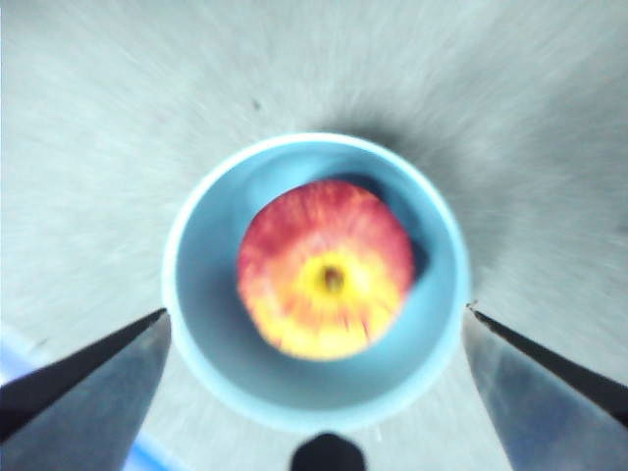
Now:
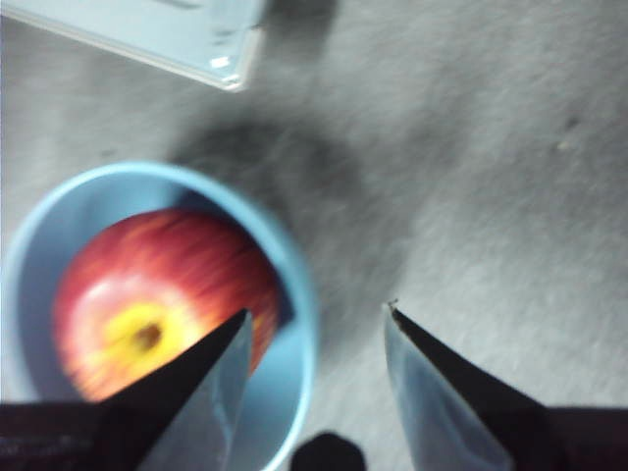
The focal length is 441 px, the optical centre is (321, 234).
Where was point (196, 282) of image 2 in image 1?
[397, 254]
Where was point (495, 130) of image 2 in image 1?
[585, 212]
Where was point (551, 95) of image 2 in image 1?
out of view
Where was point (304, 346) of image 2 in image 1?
[451, 329]
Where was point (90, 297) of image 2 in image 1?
[303, 237]
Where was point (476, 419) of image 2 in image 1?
on the gripper
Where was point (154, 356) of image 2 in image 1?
[335, 302]
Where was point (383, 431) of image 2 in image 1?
[416, 411]
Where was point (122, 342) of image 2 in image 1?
[313, 283]
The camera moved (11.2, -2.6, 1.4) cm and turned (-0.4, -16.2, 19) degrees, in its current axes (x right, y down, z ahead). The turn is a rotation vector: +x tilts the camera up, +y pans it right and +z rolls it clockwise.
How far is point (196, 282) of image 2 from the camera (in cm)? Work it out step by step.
Match in image 1: (397, 254)
Lens distortion: small
Without the rotation = (397, 254) rotated by (0.4, 16.2, -19) degrees = (536, 202)
Disparity in x = 536 - 196 = 340 px
Pixels from centre = 536 - 321 = 215 px
Depth = (focal length × move right - pixels from centre × move ahead) / disparity = (441 × 11.2 - 215 × 1.4) / 340 = (4939.2 - 301) / 340 = 4638.2 / 340 = 13.6 cm
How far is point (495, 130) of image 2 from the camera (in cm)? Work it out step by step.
Match in image 1: (585, 212)
Lens distortion: small
Without the rotation = (585, 212) rotated by (0.4, 16.2, -19) degrees = (763, 73)
Disparity in x = 763 - 495 = 268 px
Pixels from centre = 763 - 321 = 442 px
Depth = (focal length × move right - pixels from centre × move ahead) / disparity = (441 × 11.2 - 442 × 1.4) / 268 = (4939.2 - 618.8) / 268 = 4320.4 / 268 = 16.1 cm
